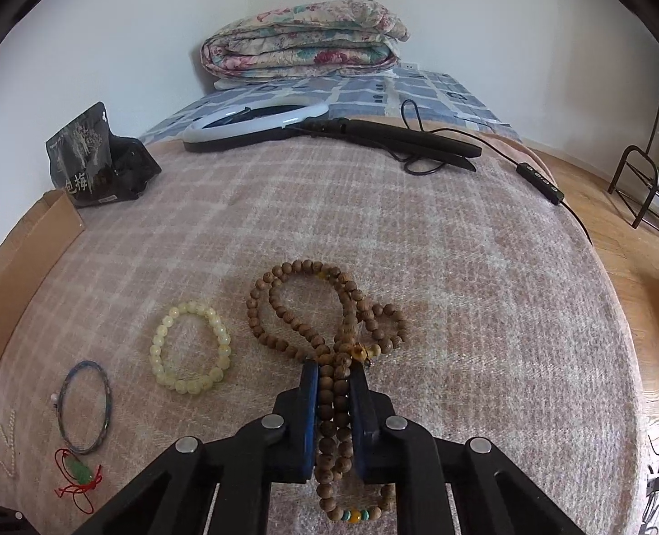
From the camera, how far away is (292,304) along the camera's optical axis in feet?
0.536

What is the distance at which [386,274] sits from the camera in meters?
0.175

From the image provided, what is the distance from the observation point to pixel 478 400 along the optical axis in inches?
4.52

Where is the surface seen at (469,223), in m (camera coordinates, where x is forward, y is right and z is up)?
(0.207, 0.114, 0.038)

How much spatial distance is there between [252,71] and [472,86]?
1060 millimetres

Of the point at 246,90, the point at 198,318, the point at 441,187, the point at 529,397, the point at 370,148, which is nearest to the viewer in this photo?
the point at 529,397

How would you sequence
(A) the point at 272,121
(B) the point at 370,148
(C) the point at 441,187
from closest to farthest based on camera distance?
(C) the point at 441,187, (B) the point at 370,148, (A) the point at 272,121

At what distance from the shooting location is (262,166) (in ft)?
0.969

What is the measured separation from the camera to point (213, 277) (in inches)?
7.27

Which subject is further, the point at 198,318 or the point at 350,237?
the point at 350,237

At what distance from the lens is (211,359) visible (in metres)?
0.142

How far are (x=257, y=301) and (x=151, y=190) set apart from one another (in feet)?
0.858

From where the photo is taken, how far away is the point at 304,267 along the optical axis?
17.8cm

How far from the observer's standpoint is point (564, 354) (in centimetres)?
12.2

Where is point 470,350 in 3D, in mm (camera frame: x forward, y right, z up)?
(134, 78, -44)

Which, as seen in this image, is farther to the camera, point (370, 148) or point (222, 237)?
point (370, 148)

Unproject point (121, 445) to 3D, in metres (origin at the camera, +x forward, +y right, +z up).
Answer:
(0.103, -0.124, -0.100)

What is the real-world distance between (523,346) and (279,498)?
155mm

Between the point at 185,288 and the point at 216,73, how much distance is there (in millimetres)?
1071

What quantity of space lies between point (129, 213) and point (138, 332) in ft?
0.643

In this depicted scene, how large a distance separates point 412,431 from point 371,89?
79.4cm

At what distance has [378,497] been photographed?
8.9 cm

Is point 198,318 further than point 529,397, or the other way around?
point 198,318
